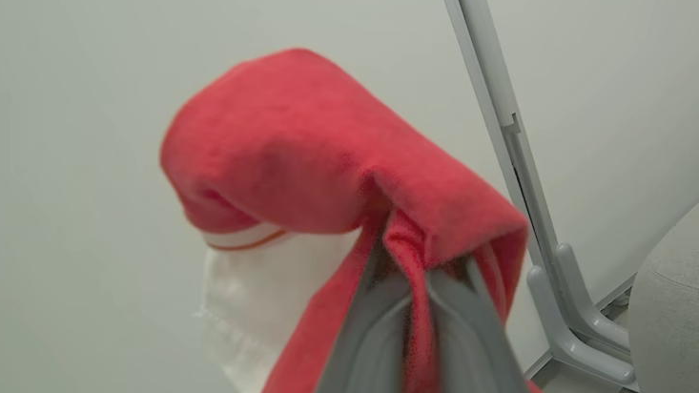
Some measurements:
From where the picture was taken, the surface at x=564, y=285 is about 31.8 inches away.
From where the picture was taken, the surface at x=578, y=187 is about 31.5 inches away.
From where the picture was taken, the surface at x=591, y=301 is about 32.6 inches away.
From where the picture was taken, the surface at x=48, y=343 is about 20.4 inches away.
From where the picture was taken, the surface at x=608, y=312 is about 33.9 inches away.
